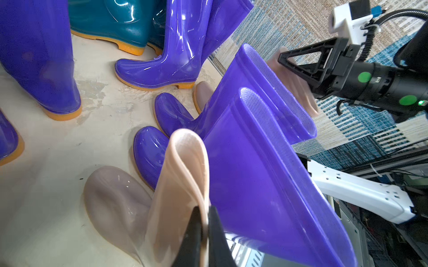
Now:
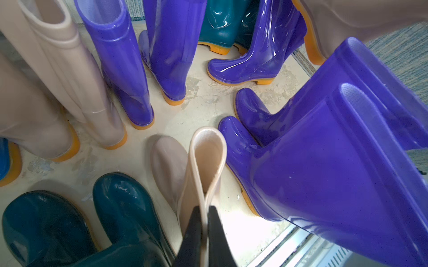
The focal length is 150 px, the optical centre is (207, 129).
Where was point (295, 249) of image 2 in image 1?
hidden
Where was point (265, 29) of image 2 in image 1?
[177, 31]
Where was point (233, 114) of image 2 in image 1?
[154, 123]
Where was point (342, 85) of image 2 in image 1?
[242, 89]
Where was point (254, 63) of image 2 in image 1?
[172, 65]
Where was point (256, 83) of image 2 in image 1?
[177, 87]
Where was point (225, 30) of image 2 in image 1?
[133, 27]
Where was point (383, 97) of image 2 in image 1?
[274, 99]
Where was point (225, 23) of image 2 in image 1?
[132, 18]
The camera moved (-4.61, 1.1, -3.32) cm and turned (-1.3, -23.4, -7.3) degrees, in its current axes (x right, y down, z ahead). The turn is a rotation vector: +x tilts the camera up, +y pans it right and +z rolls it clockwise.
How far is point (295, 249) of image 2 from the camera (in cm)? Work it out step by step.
In image 1: hidden, so can't triangulate
Depth ≈ 34.2 cm
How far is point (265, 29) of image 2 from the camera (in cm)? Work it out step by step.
In image 1: (177, 31)
Lens distortion: small, but non-square pixels can throw off triangulation
Depth ≈ 40.8 cm
